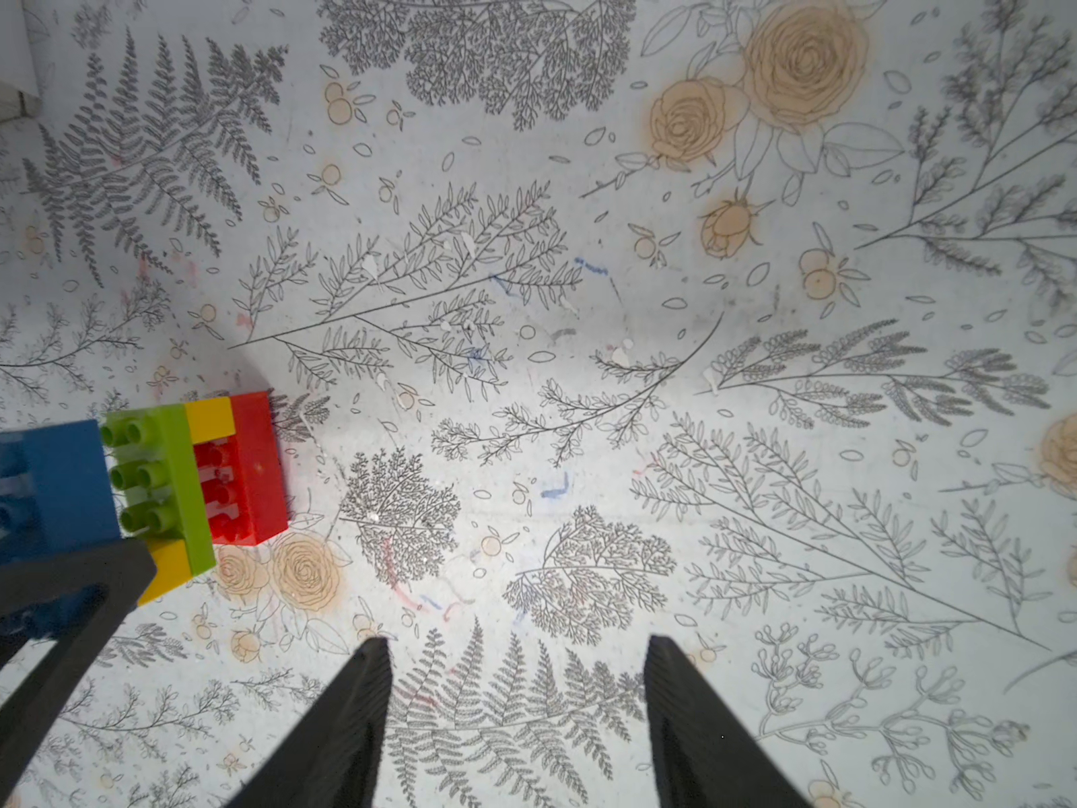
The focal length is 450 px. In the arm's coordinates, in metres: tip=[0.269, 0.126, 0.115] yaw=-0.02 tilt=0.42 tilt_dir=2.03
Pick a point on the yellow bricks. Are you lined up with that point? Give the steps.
Yellow bricks: at (209, 416)
Going straight down, the gripper lands at: (567, 505)
Error right in the picture ≈ -0.145 m
Error up in the picture ≈ 0.035 m
Picture right, in the arm's axes = (cos(yaw), sin(yaw)) = (cos(-0.02), sin(-0.02)) = (1.000, -0.020)
Picture up, in the arm's axes = (-sin(yaw), cos(yaw)) = (0.020, 1.000)
Move = error right * picture right + error up * picture up = -0.145 * (1.000, -0.020) + 0.035 * (0.020, 1.000) = (-0.144, 0.038) m
Goal = tip + move = (0.269, 0.126) + (-0.144, 0.038) = (0.125, 0.164) m
Length of the move = sqrt((-0.144)^2 + 0.038^2) = 0.149 m
Lined up (within 0.02 m)? 0.149 >= 0.02, so no
